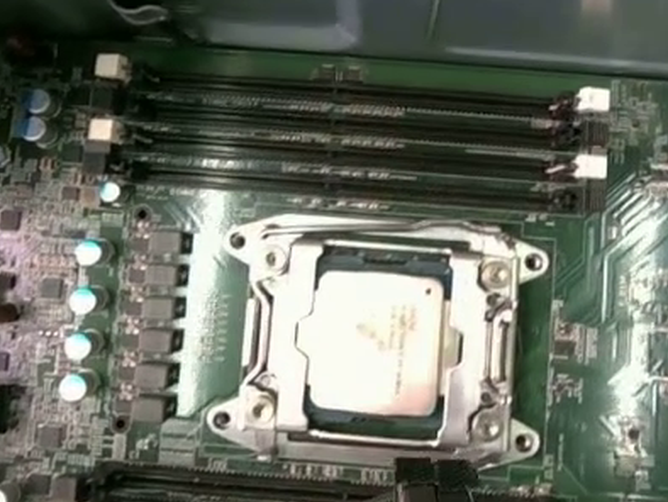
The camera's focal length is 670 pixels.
Are the camera and point (582, 324) more than 0.5 m apart? Write 1 for yes and 0 for no.

0

Report the depth value at point (138, 490). (in meters) Number only.

0.214

Tell me the distance between the camera and point (567, 297). (in meters) Number only.

0.210

Give the 3D distance separating point (528, 161) and point (560, 317). (in meters) Number only.

0.050

Estimate depth: point (528, 161). (in meters) Number only.

0.208

Let me know whether point (573, 50) is farther from the camera than 0.08 m. Write 1 for yes and 0 for no.

1

